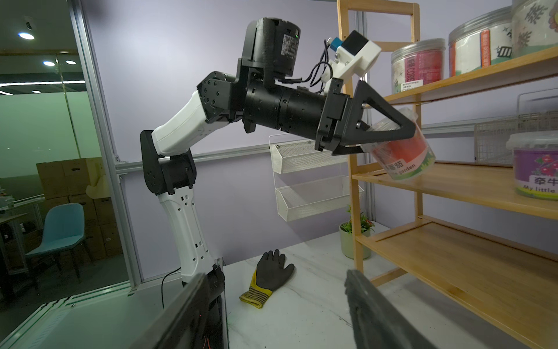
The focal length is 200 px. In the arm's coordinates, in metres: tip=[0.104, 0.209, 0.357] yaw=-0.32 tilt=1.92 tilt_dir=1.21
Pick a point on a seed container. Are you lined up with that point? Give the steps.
Seed container: pixel (407, 157)
Going straight down, the gripper lands: below the image
Error right in the image ~ 0.162 m
Error up in the image ~ 0.147 m
Image right, in the arm's axes = (cos(yaw), sin(yaw)) = (cos(-0.32), sin(-0.32)) = (0.949, -0.315)
Image up, in the arm's axes = (-sin(yaw), cos(yaw)) = (0.315, 0.949)
Move = error right * image right + error up * image up = 0.162 * (0.949, -0.315) + 0.147 * (0.315, 0.949) = (0.200, 0.088) m
Goal = tip + move = (0.104, 0.209) + (0.200, 0.088) = (0.304, 0.297) m
Distance to move = sqrt(0.200**2 + 0.088**2) = 0.219 m
Lined up (within 0.02 m)? 0.219 >= 0.02, so no
